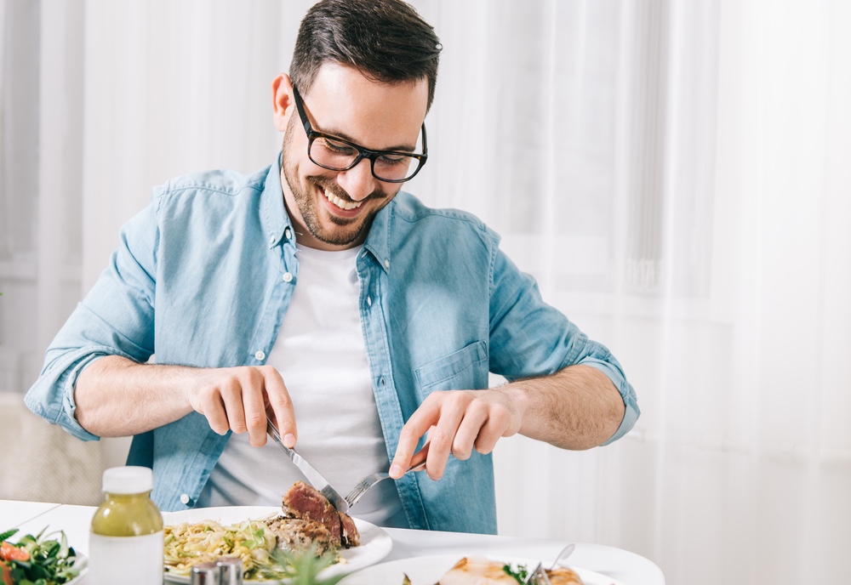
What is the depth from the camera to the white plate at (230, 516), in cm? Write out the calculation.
Edges: (165, 525), (378, 526)
Physical size across the line of sight ≈ 28.5 cm
Apparent size = √((378 - 165)² + (526 - 525)²) = 213 px
Focal length ≈ 800 px
Depth = focal length · physical size / apparent size = 800 · 28.5 / 213 = 107.0 cm
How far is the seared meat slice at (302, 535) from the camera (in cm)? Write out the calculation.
Edges: (270, 530), (339, 541)
Physical size across the line of sight ≈ 8.6 cm
Apparent size = √((339 - 270)² + (541 - 530)²) = 70 px
Depth = focal length · physical size / apparent size = 800 · 8.6 / 70 = 98.3 cm
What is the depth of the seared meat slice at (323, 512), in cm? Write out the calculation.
Edges: (283, 496), (359, 535)
Physical size across the line of sight ≈ 11.1 cm
Apparent size = √((359 - 283)² + (535 - 496)²) = 85 px
Depth = focal length · physical size / apparent size = 800 · 11.1 / 85 = 104.5 cm
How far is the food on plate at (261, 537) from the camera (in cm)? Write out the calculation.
Edges: (166, 571), (340, 513)
Physical size across the line of sight ≈ 22.6 cm
Apparent size = √((340 - 166)² + (571 - 513)²) = 183 px
Depth = focal length · physical size / apparent size = 800 · 22.6 / 183 = 98.8 cm
